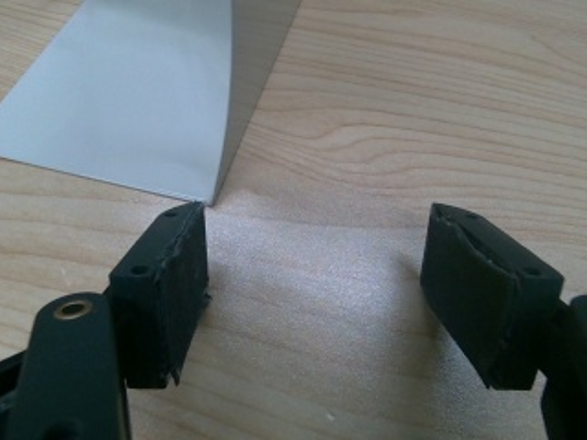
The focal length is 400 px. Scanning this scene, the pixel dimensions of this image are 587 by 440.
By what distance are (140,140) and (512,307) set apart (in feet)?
0.374

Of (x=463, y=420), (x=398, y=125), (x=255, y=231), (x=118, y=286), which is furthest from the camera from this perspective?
(x=398, y=125)

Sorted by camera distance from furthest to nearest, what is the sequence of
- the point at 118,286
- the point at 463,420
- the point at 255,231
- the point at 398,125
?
the point at 398,125
the point at 255,231
the point at 463,420
the point at 118,286

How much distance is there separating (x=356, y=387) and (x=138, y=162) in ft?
0.301

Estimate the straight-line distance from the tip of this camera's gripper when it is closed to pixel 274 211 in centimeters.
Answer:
1.6

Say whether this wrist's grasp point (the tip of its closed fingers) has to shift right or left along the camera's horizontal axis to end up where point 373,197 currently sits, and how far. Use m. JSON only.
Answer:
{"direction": "right", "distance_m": 0.018}

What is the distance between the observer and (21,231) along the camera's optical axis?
0.113m

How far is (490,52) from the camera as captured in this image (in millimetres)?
156

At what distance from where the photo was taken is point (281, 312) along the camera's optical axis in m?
0.104

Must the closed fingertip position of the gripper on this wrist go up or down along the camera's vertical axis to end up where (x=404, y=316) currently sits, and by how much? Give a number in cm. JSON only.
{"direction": "down", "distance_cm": 1.9}

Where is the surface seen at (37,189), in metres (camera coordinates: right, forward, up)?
(-0.078, 0.120, 0.009)

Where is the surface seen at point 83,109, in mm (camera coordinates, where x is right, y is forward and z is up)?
(-73, 135, 38)

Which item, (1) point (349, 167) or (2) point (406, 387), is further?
(1) point (349, 167)

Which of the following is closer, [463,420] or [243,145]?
[463,420]

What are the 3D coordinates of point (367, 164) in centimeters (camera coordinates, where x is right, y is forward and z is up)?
(2.4, 12.8, 1.8)

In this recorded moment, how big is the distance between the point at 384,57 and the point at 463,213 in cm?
8.8

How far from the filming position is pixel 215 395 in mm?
93

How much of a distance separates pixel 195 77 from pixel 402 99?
2.94 inches

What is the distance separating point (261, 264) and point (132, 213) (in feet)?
0.137

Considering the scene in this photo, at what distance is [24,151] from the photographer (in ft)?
0.414

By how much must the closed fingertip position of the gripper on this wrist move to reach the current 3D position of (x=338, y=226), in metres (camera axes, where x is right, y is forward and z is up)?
(0.007, 0.004, 0.005)

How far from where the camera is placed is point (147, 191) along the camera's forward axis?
0.120 metres

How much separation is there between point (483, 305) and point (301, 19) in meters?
0.136

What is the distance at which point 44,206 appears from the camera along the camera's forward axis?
4.60 inches

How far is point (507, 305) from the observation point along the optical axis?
0.219 feet

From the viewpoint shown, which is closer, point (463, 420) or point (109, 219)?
point (463, 420)

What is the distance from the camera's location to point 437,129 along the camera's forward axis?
13.6 cm
